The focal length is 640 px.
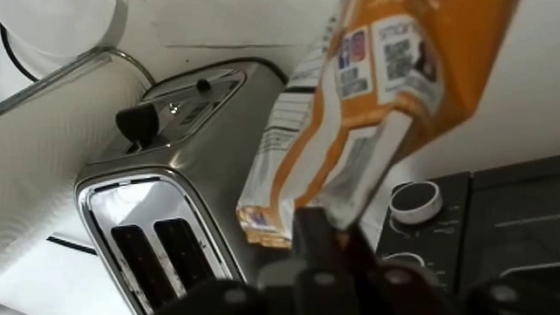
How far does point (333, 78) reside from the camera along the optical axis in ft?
0.561

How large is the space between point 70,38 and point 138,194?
0.839 ft

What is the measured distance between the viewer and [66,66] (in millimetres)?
655

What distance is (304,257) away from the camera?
0.474ft

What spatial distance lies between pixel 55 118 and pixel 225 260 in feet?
0.673

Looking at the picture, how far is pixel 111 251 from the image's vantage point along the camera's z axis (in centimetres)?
55.8

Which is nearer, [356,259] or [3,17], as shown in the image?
[356,259]

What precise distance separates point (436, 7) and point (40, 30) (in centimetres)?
60.9

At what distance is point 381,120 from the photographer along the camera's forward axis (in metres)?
0.158

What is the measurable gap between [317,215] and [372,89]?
3.4 centimetres

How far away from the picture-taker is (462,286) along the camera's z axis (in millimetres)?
476

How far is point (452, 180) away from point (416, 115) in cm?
44.0

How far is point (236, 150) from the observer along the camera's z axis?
20.67 inches

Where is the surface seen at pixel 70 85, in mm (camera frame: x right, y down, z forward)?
(-203, -70, 602)

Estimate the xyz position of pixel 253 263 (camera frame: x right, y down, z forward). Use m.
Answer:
(-0.022, 0.086, 0.515)

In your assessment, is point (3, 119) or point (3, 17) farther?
point (3, 17)

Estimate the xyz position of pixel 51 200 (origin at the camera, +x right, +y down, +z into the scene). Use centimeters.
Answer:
(-19.5, 3.6, 52.6)

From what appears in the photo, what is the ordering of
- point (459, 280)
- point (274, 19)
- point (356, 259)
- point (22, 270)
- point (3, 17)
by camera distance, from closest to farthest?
1. point (356, 259)
2. point (459, 280)
3. point (274, 19)
4. point (3, 17)
5. point (22, 270)

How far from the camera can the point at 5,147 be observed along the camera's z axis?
0.504 meters

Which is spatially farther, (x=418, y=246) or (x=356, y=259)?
(x=418, y=246)

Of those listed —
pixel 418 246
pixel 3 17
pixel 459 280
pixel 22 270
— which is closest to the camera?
pixel 459 280

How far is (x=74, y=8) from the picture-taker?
0.649 meters

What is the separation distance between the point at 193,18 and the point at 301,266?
509 mm
